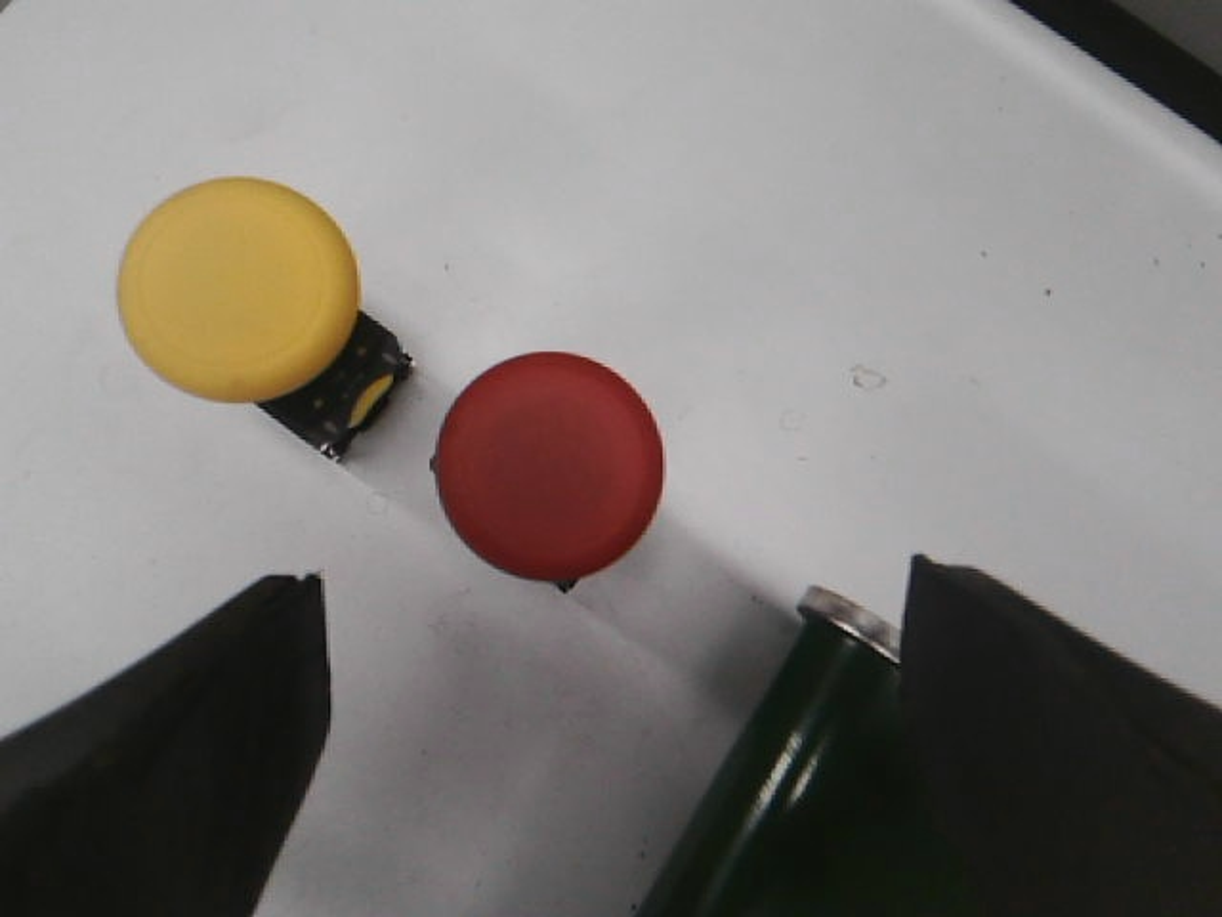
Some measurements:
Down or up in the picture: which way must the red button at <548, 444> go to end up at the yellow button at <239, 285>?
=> up
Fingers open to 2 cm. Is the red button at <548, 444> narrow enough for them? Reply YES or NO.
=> NO
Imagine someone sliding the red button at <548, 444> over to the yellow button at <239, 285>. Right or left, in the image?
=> left
